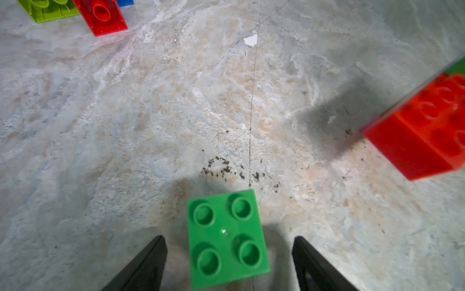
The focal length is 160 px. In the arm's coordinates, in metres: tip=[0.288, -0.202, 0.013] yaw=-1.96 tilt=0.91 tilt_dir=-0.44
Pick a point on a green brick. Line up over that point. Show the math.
Green brick: at (228, 239)
Spot straight below the gripper: (229, 240)
Offset right in the image ≈ -0.002 m
Offset up in the image ≈ 0.002 m
Image right, in the arm's axes = (cos(yaw), sin(yaw)) = (cos(-1.96), sin(-1.96)) = (-0.379, -0.925)
Image up, in the arm's axes = (-sin(yaw), cos(yaw)) = (0.925, -0.379)
Move = offset right × image right + offset up × image up = -0.002 × (-0.379, -0.925) + 0.002 × (0.925, -0.379) = (0.003, 0.001) m
Goal = tip + move = (0.288, -0.202) + (0.003, 0.001) = (0.291, -0.201) m
Distance to move = √(0.003² + 0.001²) = 0.003 m
Lined up already (within 0.02 m)? 0.003 < 0.02, so yes
